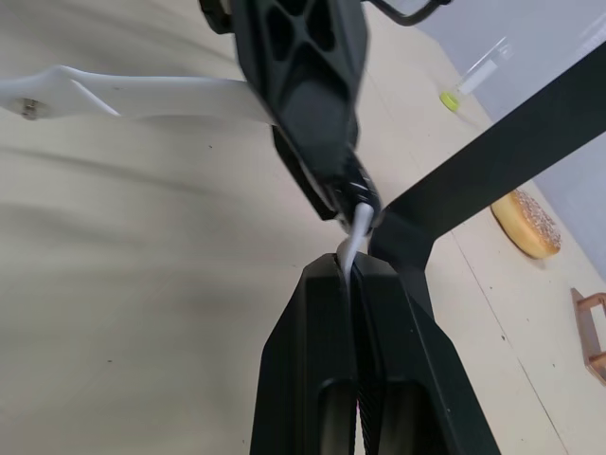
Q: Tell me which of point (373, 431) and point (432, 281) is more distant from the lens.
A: point (432, 281)
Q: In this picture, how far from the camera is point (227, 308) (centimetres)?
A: 16.4 cm
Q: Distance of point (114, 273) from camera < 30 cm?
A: yes
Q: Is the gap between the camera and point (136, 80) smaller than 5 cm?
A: no
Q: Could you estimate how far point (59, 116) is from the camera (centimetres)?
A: 10.2 cm
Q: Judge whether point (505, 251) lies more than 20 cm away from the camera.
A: yes
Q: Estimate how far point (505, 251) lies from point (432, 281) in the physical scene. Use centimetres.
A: 16.3 cm
